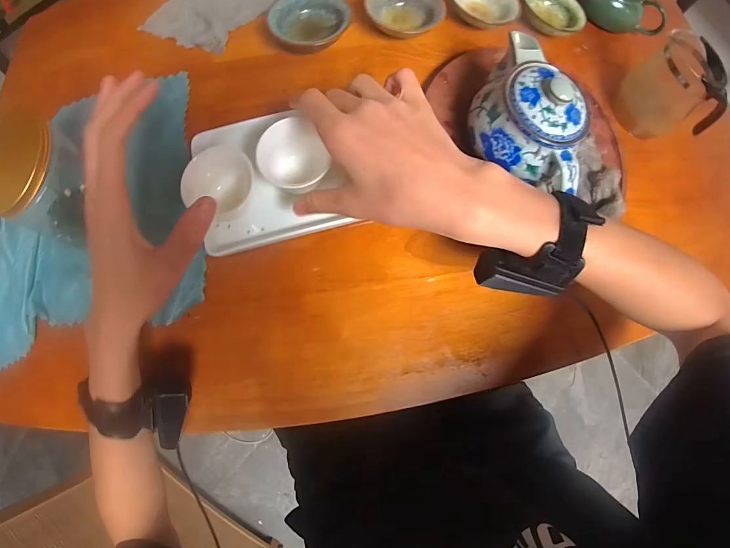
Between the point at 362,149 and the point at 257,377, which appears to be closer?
the point at 362,149

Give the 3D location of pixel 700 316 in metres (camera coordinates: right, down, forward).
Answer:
(0.248, 0.040, 0.223)

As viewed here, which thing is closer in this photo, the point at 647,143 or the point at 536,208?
the point at 536,208

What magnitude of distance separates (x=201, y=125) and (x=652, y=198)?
54.8 cm

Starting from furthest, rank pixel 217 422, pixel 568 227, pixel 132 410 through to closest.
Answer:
pixel 217 422
pixel 132 410
pixel 568 227

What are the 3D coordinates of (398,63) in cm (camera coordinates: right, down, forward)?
(3.5, -23.3, 40.5)

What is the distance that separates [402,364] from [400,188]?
0.17m

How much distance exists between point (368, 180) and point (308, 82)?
0.20 meters

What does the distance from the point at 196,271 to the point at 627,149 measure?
1.739ft

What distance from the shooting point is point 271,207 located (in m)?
0.36

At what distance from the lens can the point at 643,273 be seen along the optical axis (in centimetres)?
23.6

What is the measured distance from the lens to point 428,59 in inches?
16.03

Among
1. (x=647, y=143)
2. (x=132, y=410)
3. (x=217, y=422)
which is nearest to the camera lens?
(x=132, y=410)

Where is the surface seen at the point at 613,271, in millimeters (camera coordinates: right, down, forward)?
(172, 2, 243)

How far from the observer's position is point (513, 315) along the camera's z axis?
367 millimetres

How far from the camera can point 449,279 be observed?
36.9 cm

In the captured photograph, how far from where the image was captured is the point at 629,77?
1.176 ft

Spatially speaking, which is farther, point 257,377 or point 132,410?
point 257,377

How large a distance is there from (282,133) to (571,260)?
248 mm

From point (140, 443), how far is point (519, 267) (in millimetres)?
336

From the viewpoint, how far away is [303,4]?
36.7 centimetres

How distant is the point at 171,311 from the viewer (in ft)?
1.09

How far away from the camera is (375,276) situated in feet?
1.20
